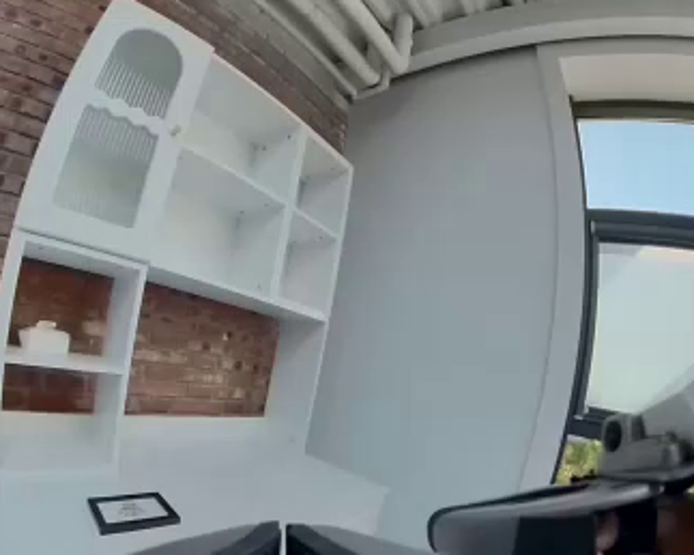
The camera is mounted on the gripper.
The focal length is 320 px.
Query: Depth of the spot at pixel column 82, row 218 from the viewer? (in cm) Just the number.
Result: 54.2
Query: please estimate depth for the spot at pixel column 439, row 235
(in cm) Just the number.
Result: 144.3
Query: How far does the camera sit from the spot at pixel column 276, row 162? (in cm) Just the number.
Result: 117.2
